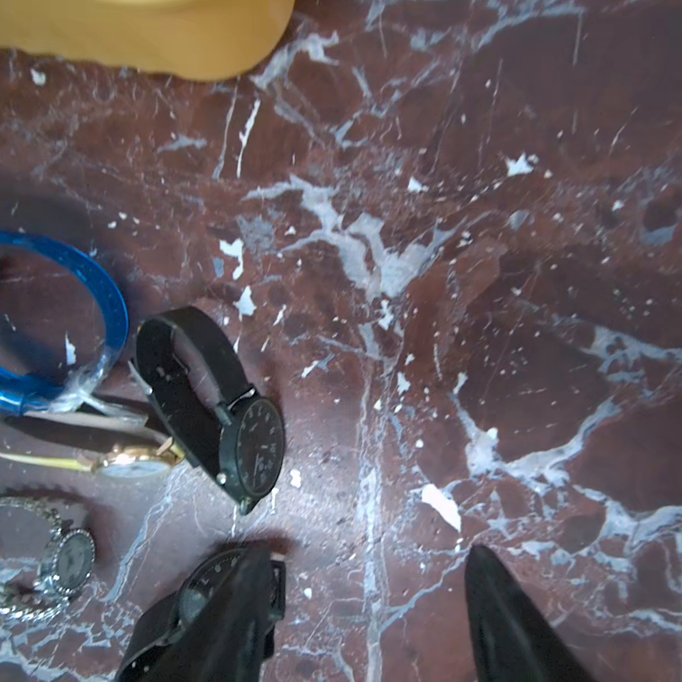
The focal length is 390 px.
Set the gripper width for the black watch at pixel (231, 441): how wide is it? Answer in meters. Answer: 0.039m.
